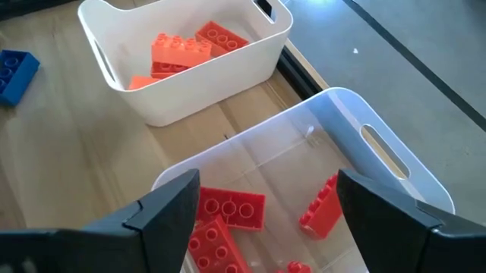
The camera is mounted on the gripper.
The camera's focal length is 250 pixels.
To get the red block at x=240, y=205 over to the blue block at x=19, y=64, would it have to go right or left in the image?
left
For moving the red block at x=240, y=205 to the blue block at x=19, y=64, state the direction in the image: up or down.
up
